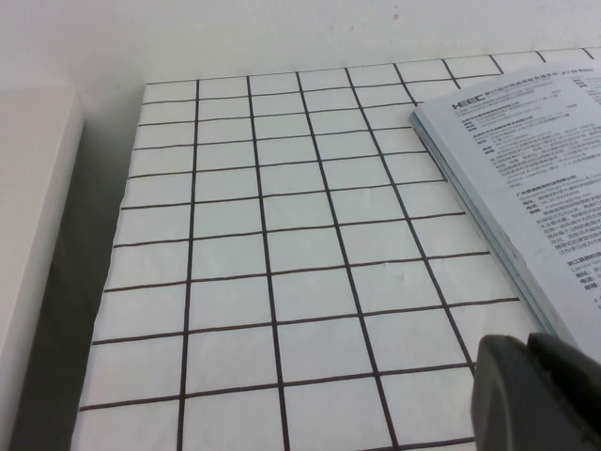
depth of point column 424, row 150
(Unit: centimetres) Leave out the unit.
46.1
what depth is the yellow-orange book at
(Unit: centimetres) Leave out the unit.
No yellow-orange book visible.
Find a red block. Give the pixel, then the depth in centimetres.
No red block in view.
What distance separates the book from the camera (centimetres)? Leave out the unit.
40.3
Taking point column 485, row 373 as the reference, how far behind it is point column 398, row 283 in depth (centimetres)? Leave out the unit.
24.3
